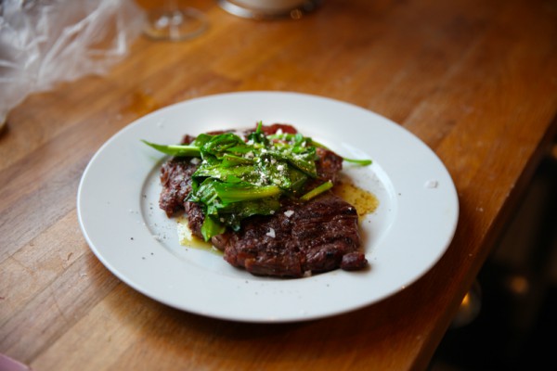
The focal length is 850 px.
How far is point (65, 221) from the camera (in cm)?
62.9
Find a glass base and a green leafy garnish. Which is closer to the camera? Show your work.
Glass base: pixel (174, 23), depth ≈ 91.0 cm
Green leafy garnish: pixel (249, 174), depth ≈ 61.8 cm
Comparison: 61.8 < 91.0
Closer to the camera: green leafy garnish
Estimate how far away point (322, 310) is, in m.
0.532
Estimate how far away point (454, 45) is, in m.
0.891
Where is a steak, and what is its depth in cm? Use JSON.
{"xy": [281, 230], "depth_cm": 59.0}
